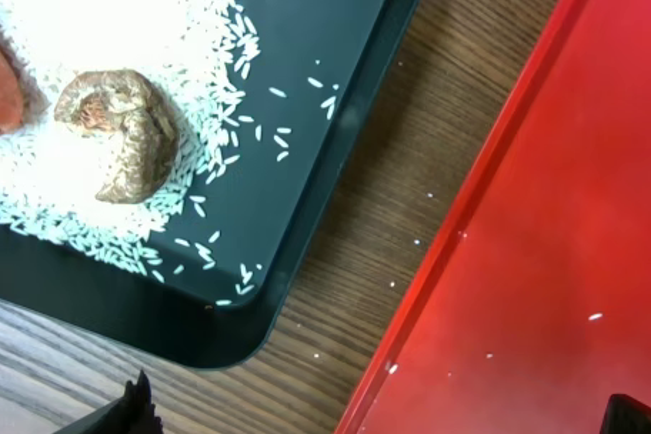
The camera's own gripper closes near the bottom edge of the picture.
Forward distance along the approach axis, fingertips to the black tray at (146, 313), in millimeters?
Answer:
Around 88 millimeters forward.
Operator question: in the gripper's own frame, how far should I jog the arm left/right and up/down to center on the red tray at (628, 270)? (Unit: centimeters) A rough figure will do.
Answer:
Aligning the claw with the red tray at (628, 270) in the gripper's own frame takes 12 centimeters to the right and 3 centimeters down.
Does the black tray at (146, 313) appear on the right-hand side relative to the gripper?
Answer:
No.
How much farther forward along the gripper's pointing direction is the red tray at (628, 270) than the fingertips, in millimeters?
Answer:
128 millimeters ahead.
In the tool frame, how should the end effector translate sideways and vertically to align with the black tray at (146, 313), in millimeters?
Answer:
The gripper should go 95 millimeters to the left and 32 millimeters down.
